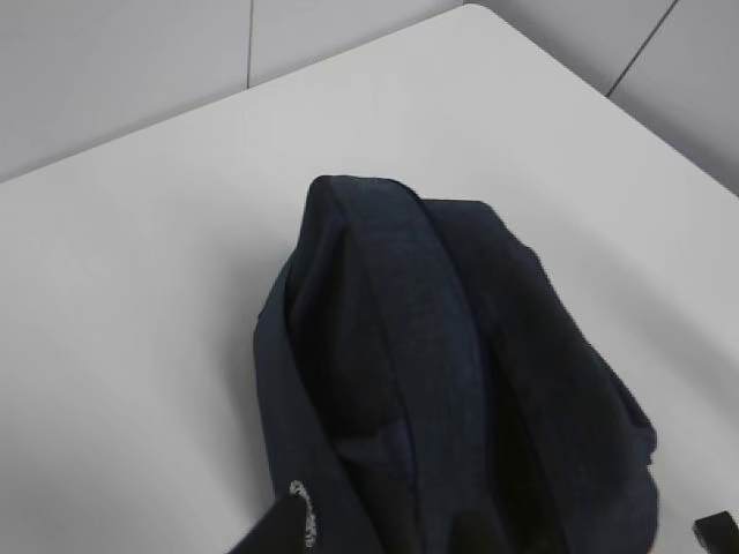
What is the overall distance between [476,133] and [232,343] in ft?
1.070

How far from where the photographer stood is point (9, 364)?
395 millimetres

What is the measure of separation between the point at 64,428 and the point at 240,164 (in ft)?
0.840

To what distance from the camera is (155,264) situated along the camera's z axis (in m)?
0.448

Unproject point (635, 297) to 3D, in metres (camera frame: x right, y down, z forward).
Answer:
(0.242, 0.033, 0.525)

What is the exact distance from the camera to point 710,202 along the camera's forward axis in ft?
1.964

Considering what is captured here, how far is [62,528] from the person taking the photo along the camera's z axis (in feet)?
1.169

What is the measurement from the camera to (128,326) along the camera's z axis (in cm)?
42.2

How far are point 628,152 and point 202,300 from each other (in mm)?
463

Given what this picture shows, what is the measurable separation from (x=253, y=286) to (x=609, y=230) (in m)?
0.347

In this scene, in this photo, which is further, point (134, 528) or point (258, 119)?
point (258, 119)

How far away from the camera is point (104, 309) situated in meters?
0.424

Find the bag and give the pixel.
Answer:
(450, 381)

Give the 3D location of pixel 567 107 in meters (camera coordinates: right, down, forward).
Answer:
(0.213, -0.168, 0.626)

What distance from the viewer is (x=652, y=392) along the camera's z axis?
47.6 cm

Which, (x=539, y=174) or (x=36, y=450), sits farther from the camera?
(x=539, y=174)

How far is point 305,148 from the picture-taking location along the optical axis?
54.2cm
